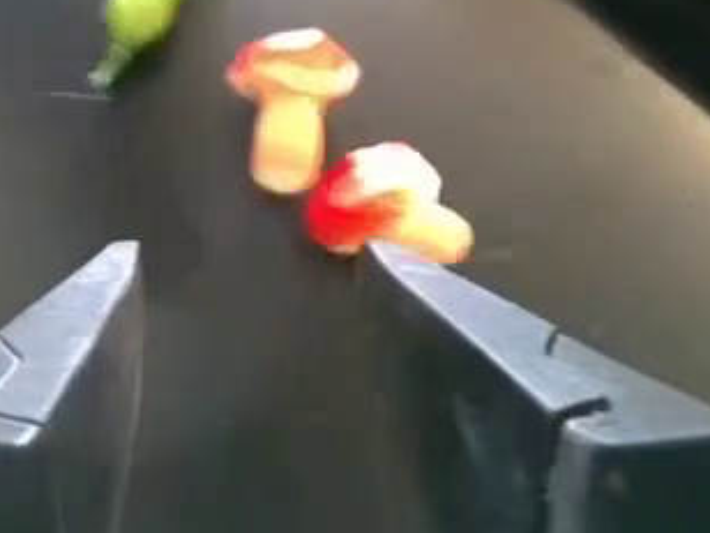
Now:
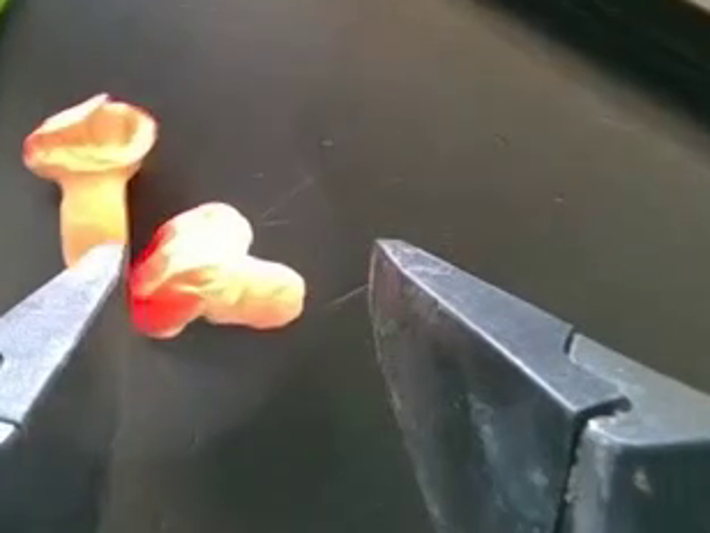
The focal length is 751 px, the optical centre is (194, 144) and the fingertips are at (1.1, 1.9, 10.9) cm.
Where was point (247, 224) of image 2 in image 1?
[431, 167]
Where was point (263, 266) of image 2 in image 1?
[439, 209]
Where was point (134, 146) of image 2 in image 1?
[341, 78]
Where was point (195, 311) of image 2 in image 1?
[386, 229]
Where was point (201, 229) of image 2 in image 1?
[388, 162]
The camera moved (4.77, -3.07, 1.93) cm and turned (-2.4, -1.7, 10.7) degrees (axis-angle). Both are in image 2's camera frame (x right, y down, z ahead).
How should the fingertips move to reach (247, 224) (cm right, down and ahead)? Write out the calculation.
Match in image 1: (431, 167)
Lens distortion: small
Without the rotation = (431, 167) rotated by (2.4, 1.7, -10.7) degrees = (453, 89)
Shift in x = 453 − 247 = 206 px
Pixels from centre = 453 − 194 = 259 px
Depth = (focal length × move right − pixels from centre × move ahead) ÷ shift = (751 × 4.77 − 259 × 1.93) ÷ 206 = (3582.27 − 499.87) ÷ 206 = 3082.4 ÷ 206 = 15.0 cm
Right of the camera = (x − centre x) × depth ÷ focal length = (247 − 194) × 15.0 ÷ 751 = 1.1 cm
Down from the camera = (y − centre y) × depth ÷ focal length = (224 − 144) × 15.0 ÷ 751 = 1.6 cm
From the fingertips = (right, down, depth) − fingertips = (1.1, 1.6, 15.0) − (1.1, 1.9, 10.9) = (0.0, -0.3, 4.1) cm
Is that point where the fingertips would close? no
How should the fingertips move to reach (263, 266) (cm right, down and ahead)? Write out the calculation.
Match in image 1: (439, 209)
Lens distortion: small
Without the rotation = (439, 209) rotated by (2.4, 1.7, -10.7) degrees = (468, 129)
Shift in x = 468 − 263 = 205 px
Pixels from centre = 468 − 194 = 274 px
Depth = (focal length × move right − pixels from centre × move ahead) ÷ shift = (751 × 4.77 − 274 × 1.93) ÷ 205 = (3582.27 − 528.82) ÷ 205 = 3053.45 ÷ 205 = 14.9 cm
Right of the camera = (x − centre x) × depth ÷ focal length = (263 − 194) × 14.9 ÷ 751 = 1.4 cm
Down from the camera = (y − centre y) × depth ÷ focal length = (266 − 144) × 14.9 ÷ 751 = 2.4 cm
From the fingertips = (right, down, depth) − fingertips = (1.4, 2.4, 14.9) − (1.1, 1.9, 10.9) = (0.3, 0.5, 4.0) cm
Is that point where the fingertips would close? no
